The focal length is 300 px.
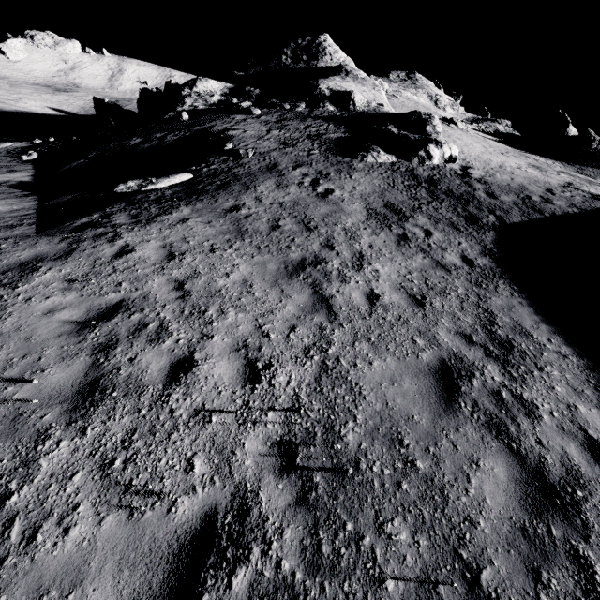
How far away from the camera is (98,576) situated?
2.61 metres

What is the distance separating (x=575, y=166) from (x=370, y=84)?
73.1 feet

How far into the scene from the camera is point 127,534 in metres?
2.86

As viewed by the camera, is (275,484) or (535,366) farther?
(535,366)

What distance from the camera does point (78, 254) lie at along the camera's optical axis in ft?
22.1

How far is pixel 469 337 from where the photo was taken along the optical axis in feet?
19.0

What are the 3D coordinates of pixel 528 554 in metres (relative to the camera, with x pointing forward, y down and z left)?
(2.99, 2.53, -2.27)

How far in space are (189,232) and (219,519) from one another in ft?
23.4

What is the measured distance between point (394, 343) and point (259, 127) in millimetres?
20325

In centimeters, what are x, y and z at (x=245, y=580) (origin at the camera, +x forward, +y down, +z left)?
(273, 255, 50)

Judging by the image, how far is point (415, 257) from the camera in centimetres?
856

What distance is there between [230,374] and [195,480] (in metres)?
1.46

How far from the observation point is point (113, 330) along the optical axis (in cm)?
493

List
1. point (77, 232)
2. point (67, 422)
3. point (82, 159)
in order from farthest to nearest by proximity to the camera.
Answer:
point (82, 159) > point (77, 232) > point (67, 422)

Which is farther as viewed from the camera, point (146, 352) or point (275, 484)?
point (146, 352)

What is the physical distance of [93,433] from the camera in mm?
3527

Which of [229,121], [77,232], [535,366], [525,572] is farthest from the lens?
[229,121]

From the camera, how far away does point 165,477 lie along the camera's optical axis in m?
3.28

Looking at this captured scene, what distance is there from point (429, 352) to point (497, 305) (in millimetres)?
2885

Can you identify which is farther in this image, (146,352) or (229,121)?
(229,121)

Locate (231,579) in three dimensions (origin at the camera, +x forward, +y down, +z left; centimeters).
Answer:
(272, 254, 62)

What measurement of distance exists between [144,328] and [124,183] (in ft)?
29.8

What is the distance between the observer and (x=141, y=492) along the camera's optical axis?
3.14 meters
